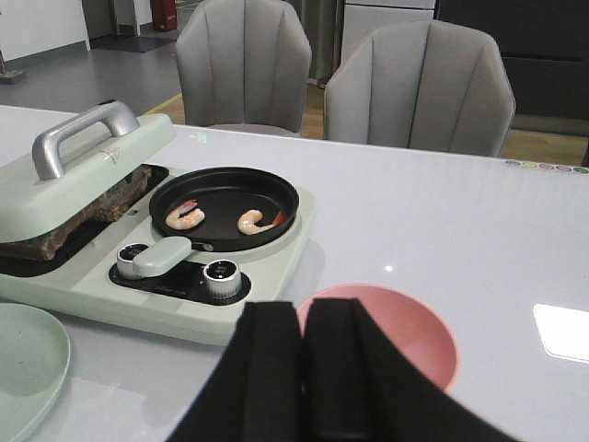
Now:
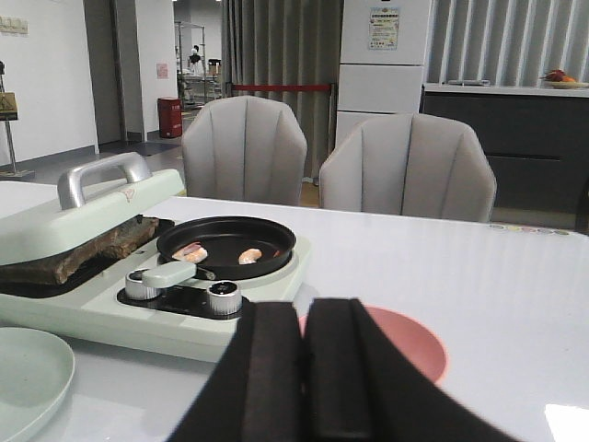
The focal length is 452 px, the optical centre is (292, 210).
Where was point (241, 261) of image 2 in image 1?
[241, 226]
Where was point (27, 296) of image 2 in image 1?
[14, 274]
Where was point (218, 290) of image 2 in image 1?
[216, 273]
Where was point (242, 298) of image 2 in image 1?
[242, 276]
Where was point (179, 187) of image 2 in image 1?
[169, 137]
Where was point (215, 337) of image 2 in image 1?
[215, 326]
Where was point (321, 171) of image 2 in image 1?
[327, 88]
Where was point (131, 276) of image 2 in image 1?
[122, 254]
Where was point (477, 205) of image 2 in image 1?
[492, 130]
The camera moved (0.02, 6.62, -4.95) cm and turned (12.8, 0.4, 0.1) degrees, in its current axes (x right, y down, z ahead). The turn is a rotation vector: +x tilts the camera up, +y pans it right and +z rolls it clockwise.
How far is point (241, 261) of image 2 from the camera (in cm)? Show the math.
Same point in image 1: (241, 226)
Lens distortion: small
With the camera's turn undone = (241, 226) rotated by (-12.8, -0.4, -0.1) degrees = (236, 330)
Disparity in y = 330 - 261 = 69 px
Pixels from centre = 330 - 210 = 120 px
Depth = (focal length * move down - pixels from centre * move ahead) / disparity = (452 * 6.62 - 120 * (-4.95)) / 69 = (2992.24 - (-594)) / 69 = 3586.24 / 69 = 52.0 cm
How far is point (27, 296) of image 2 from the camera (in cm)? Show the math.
Same point in image 1: (14, 274)
Lens distortion: small
With the camera's turn undone = (14, 274) rotated by (-12.8, -0.4, -0.1) degrees = (-7, 383)
Disparity in y = 383 - 296 = 87 px
Pixels from centre = 383 - 210 = 173 px
Depth = (focal length * move down - pixels from centre * move ahead) / disparity = (452 * 6.62 - 173 * (-4.95)) / 87 = (2992.24 - (-856.35)) / 87 = 3848.59 / 87 = 44.2 cm
